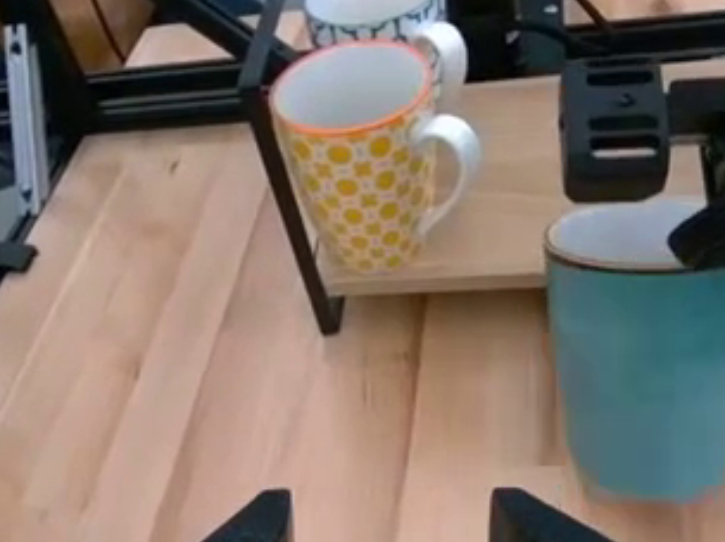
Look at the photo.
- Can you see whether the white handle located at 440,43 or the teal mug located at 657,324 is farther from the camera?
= white handle
